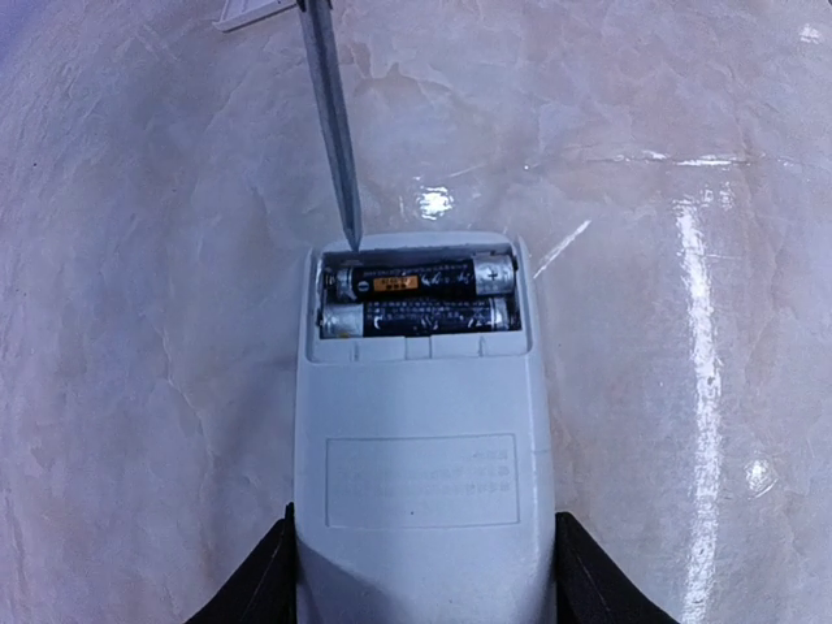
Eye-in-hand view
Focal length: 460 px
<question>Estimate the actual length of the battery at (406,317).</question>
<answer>Around 42 millimetres long.</answer>
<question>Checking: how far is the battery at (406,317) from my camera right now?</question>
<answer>Approximately 103 millimetres.</answer>
